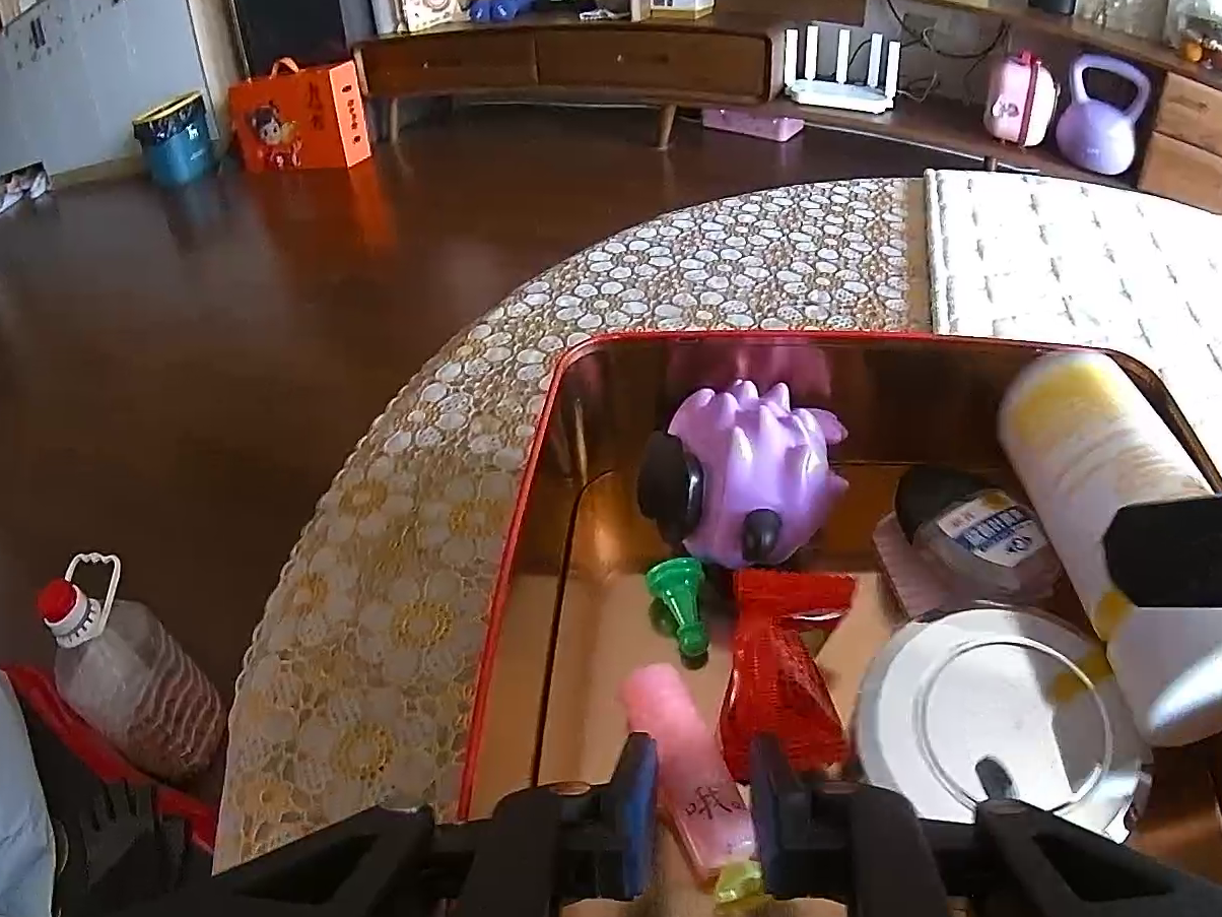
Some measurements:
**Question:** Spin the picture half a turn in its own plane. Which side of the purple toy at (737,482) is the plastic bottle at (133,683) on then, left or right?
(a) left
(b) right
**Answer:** (b)

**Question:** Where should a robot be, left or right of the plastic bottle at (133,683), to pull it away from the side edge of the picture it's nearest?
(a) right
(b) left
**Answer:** (a)

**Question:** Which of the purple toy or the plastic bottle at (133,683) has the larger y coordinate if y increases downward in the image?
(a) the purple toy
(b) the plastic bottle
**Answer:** (b)

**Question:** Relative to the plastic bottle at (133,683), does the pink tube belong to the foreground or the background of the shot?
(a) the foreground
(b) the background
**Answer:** (a)

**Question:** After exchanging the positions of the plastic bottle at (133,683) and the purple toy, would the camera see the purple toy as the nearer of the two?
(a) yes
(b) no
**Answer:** (b)

